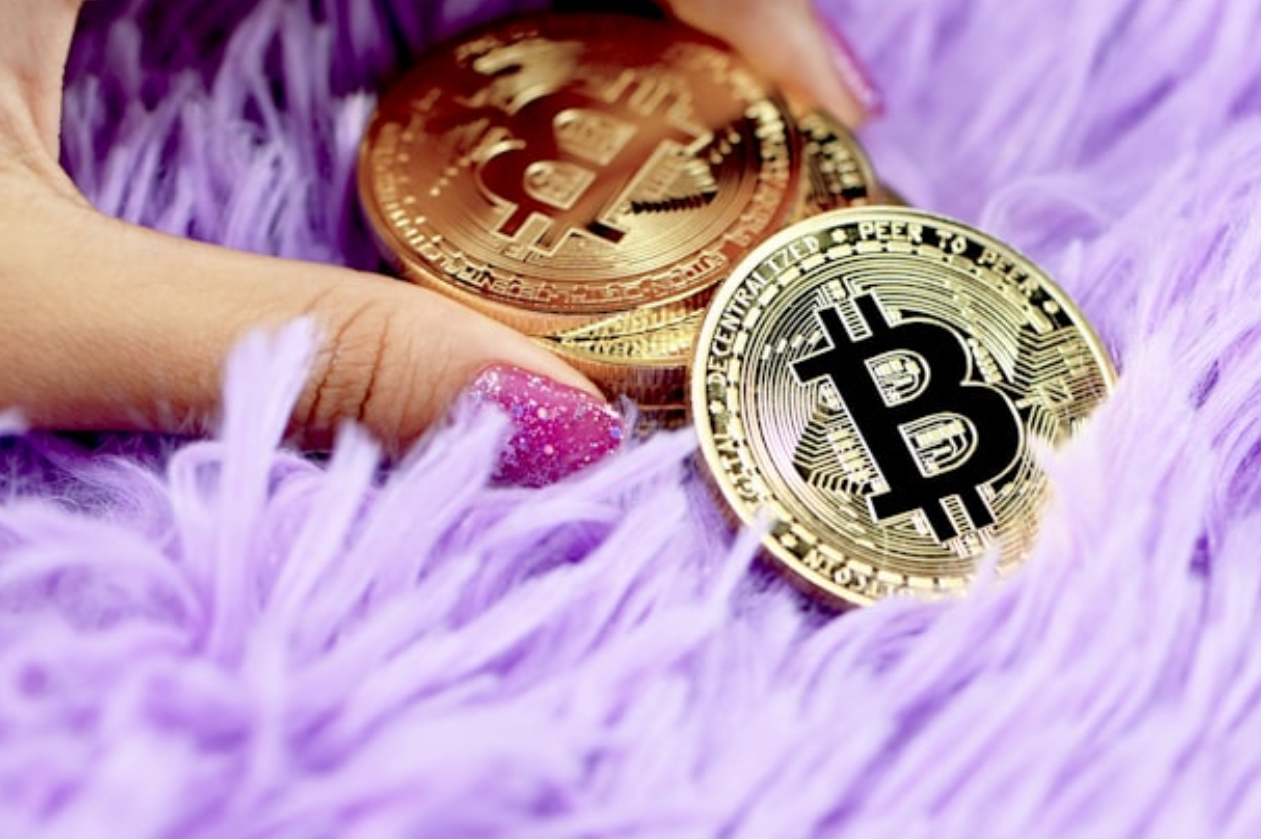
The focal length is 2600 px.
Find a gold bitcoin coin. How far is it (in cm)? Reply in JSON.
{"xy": [578, 167], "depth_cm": 23.6}
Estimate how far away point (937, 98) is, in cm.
25.6
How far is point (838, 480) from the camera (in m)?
0.214
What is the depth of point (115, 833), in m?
0.180
